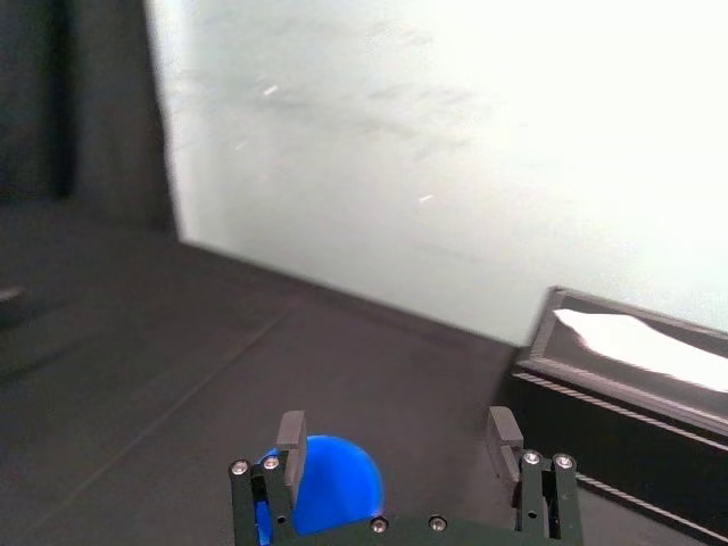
Between the blue cup at 331,491 and point 148,419, what's closest to the camera? Answer: the blue cup at 331,491
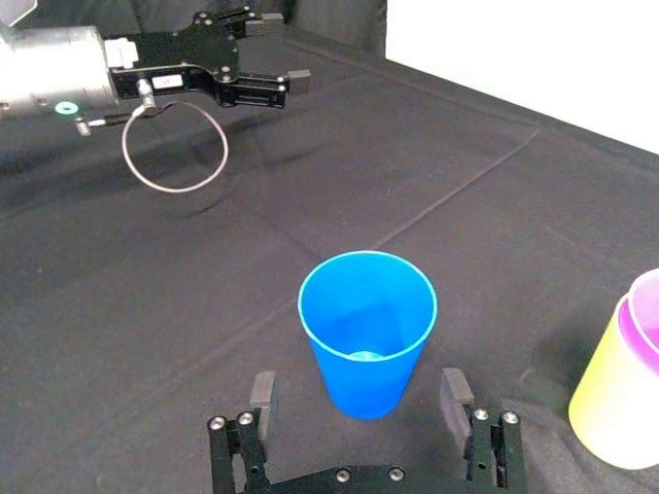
Between the blue cup at 367,336 and point 539,121, what's closest to the camera? Answer: the blue cup at 367,336
